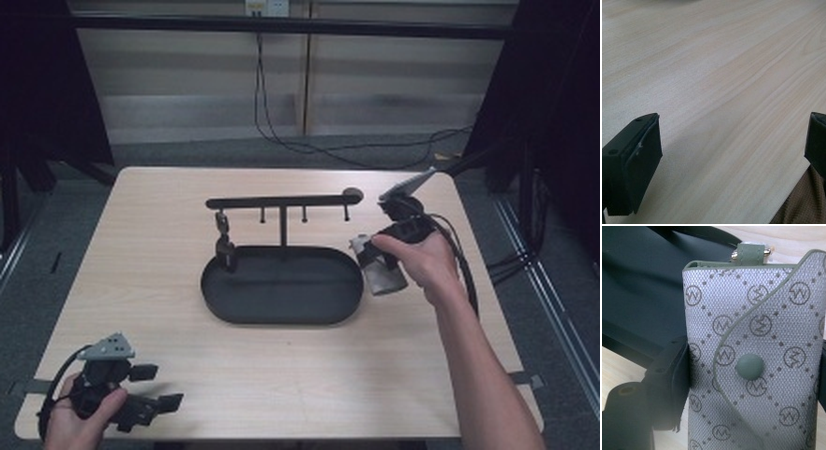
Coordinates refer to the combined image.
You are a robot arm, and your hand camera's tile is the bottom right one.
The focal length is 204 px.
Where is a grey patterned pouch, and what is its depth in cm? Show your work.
Location: (757, 361)
Edge pixels: (690, 347), (821, 347)
Size in the image = 821 - 690 = 131 px
Physical size ≈ 4.7 cm
Depth = focal length × physical size / size in the image = 204 × 4.7 / 131 = 7.3 cm
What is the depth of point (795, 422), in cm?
7.3
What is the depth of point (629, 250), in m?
0.244
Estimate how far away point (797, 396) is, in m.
0.071
